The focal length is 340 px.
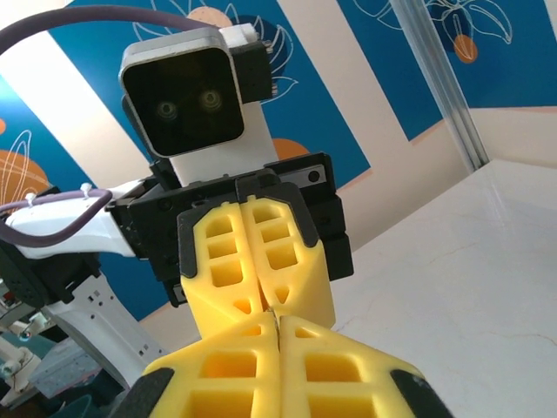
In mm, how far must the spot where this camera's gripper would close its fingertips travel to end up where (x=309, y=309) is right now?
17

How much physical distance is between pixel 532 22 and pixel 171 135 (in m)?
0.626

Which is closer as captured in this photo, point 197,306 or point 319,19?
point 197,306

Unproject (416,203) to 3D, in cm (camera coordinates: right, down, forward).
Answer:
(35.0, -1.4, 85.5)

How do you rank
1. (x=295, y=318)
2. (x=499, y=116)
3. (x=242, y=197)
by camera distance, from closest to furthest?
(x=295, y=318) → (x=242, y=197) → (x=499, y=116)

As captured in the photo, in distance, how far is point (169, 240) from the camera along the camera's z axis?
16.4cm

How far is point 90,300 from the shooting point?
442mm

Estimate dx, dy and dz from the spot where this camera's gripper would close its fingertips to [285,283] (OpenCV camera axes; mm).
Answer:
(1, -10, 15)

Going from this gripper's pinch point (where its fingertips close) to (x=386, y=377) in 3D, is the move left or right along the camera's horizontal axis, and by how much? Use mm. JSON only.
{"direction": "right", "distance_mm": 18}

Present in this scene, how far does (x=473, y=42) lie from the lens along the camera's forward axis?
0.642 metres

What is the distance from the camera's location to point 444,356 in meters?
0.450

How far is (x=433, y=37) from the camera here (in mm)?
722

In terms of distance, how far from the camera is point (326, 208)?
176mm

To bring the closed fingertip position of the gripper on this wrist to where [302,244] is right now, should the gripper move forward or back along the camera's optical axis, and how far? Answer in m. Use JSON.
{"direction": "forward", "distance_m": 0.026}

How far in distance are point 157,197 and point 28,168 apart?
2.358 ft

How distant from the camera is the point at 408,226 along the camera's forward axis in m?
0.753

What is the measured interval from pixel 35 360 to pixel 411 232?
1.315 m

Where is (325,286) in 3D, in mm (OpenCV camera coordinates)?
(17, 26, 117)

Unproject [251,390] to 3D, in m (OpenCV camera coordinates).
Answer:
(-0.004, 0.031, 0.058)

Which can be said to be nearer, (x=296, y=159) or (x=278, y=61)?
(x=296, y=159)

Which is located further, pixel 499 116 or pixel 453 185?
pixel 453 185

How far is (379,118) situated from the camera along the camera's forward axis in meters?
0.784

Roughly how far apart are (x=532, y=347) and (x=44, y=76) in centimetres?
90.6

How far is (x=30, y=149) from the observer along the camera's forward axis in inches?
27.32

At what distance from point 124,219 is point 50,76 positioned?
56.5cm

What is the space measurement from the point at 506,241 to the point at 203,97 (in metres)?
0.591

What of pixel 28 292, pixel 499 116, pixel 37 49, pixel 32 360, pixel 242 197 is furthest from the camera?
pixel 32 360
